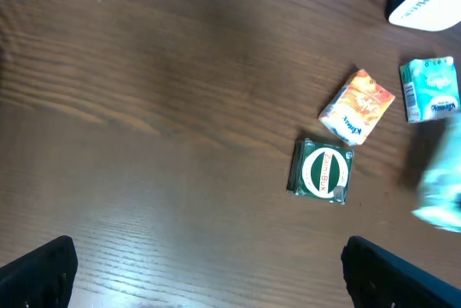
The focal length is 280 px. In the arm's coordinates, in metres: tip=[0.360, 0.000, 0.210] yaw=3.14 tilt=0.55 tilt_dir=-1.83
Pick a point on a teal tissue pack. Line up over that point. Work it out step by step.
Teal tissue pack: at (428, 90)
Going straight down, the gripper lands at: (175, 198)
Gap right in the picture ~ 0.298 m
Gap up in the picture ~ 0.130 m
Picture right, in the arm's axes = (cos(yaw), sin(yaw)) = (cos(3.14), sin(3.14)) = (-1.000, 0.002)
Picture up, in the arm's axes = (-sin(yaw), cos(yaw)) = (-0.002, -1.000)
Move = gap right * picture right + gap up * picture up = 0.298 * (-1.000, 0.002) + 0.130 * (-0.002, -1.000) = (-0.298, -0.129) m
New position = tip + move = (0.360, 0.000) + (-0.298, -0.129) = (0.062, -0.129) m
Length of the move = sqrt((-0.298)**2 + (-0.129)**2) = 0.325 m
Lined up before the move (within 0.02 m)? 0.325 >= 0.02, so no
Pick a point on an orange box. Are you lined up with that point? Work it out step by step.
Orange box: at (358, 106)
Going straight down, the gripper lands at: (175, 198)
Gap right in the picture ~ 0.205 m
Gap up in the picture ~ 0.107 m
Picture right, in the arm's axes = (cos(yaw), sin(yaw)) = (cos(3.14), sin(3.14)) = (-1.000, 0.002)
Picture up, in the arm's axes = (-sin(yaw), cos(yaw)) = (-0.002, -1.000)
Move = gap right * picture right + gap up * picture up = 0.205 * (-1.000, 0.002) + 0.107 * (-0.002, -1.000) = (-0.205, -0.107) m
New position = tip + move = (0.360, 0.000) + (-0.205, -0.107) = (0.155, -0.107) m
Length of the move = sqrt((-0.205)**2 + (-0.107)**2) = 0.231 m
Lined up (within 0.02 m)? 0.231 >= 0.02, so no
